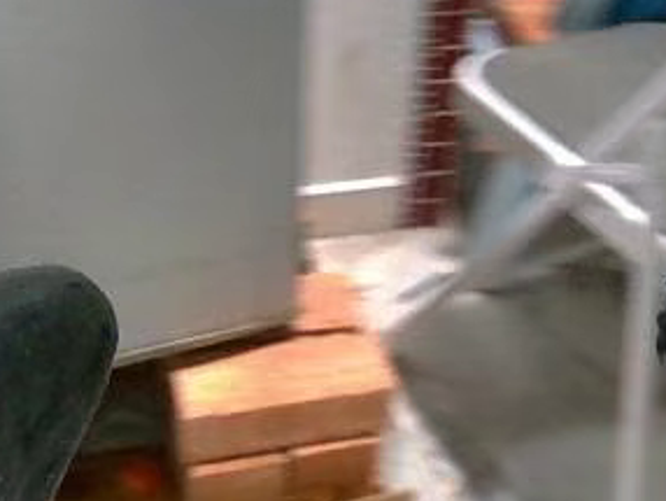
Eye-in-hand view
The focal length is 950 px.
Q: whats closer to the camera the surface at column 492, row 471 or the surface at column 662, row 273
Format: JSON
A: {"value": "surface at column 662, row 273"}
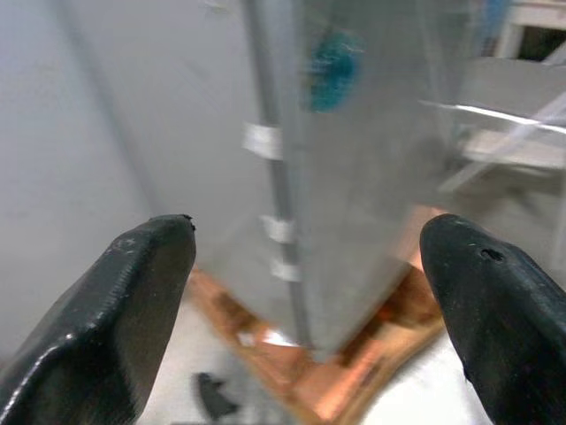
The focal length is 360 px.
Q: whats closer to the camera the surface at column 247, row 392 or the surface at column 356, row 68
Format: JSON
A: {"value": "surface at column 356, row 68"}
